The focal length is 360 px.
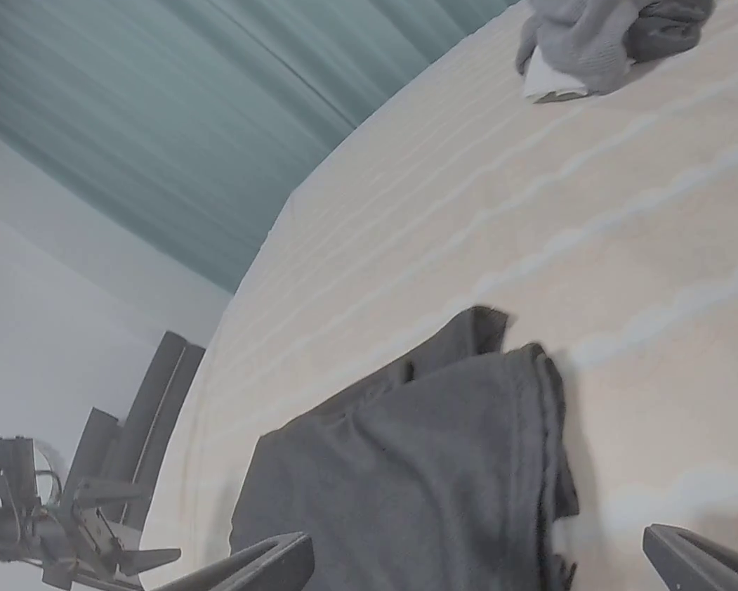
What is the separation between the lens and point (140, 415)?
2021mm

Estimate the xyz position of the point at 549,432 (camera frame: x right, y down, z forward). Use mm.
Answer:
(72, 55, 128)

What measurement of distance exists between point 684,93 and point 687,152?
7.5 centimetres

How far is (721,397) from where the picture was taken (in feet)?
0.293

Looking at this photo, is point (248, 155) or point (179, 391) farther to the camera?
point (179, 391)

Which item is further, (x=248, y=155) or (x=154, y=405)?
(x=154, y=405)

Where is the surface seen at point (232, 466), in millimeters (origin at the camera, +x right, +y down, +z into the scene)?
(-185, 211, 442)

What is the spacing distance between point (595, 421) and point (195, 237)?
8.423 feet

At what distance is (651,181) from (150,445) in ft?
8.218

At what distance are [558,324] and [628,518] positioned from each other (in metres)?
0.104

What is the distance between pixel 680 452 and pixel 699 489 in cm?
1.6

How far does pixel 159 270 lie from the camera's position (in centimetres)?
244.0

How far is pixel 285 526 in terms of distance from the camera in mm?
241

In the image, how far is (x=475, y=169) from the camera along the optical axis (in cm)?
35.4

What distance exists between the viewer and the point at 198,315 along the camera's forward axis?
8.222 ft

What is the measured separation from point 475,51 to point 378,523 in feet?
3.077

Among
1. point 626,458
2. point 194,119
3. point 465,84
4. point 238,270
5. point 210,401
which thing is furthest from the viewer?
point 238,270

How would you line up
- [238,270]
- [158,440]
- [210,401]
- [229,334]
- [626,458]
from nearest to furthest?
[626,458] → [210,401] → [229,334] → [158,440] → [238,270]

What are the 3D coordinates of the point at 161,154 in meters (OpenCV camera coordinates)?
(-1.157, -0.779, 1.918)

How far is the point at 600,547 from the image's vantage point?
96 millimetres

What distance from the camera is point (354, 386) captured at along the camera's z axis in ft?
0.920

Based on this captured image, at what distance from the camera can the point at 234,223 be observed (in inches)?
86.71

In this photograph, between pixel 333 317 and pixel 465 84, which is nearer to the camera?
pixel 333 317
